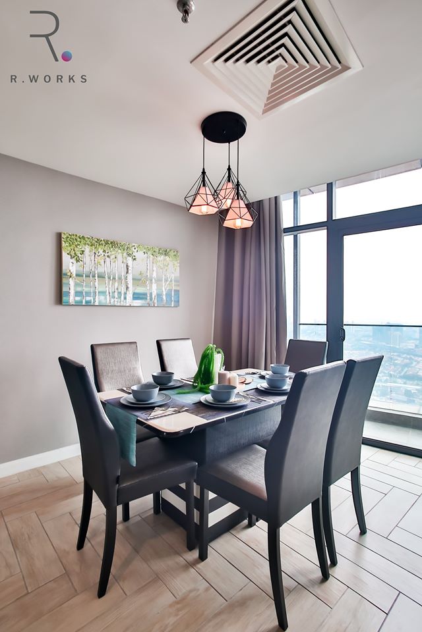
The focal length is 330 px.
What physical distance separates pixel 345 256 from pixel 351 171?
2.72 feet

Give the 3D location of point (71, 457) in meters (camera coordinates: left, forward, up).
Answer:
(1.25, 2.98, -1.26)

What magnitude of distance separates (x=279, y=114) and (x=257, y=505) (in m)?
2.17

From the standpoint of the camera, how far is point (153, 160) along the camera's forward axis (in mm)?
2721

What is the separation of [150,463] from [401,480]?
6.60 ft

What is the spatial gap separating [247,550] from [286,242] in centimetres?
310

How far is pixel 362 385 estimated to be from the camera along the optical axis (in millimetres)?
1775

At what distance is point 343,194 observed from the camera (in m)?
3.46

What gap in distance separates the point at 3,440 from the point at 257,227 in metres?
3.25

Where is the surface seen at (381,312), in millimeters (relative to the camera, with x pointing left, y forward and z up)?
(-1641, 3211, 35)

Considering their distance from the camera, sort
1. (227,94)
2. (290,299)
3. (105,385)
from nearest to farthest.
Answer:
(227,94) < (105,385) < (290,299)

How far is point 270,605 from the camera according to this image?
145 cm

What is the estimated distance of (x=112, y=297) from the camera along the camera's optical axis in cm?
325

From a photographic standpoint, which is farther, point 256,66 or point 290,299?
point 290,299

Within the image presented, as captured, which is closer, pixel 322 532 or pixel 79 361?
pixel 322 532

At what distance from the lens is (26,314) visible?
9.04 ft

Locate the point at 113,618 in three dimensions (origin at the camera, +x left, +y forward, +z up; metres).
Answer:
(0.40, 1.39, -1.26)

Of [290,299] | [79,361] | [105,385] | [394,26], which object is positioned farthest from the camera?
[290,299]

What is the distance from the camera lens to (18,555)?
176 centimetres

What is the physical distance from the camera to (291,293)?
3.87 meters

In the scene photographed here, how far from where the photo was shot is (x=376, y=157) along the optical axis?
8.73 ft

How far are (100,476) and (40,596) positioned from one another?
0.56 m
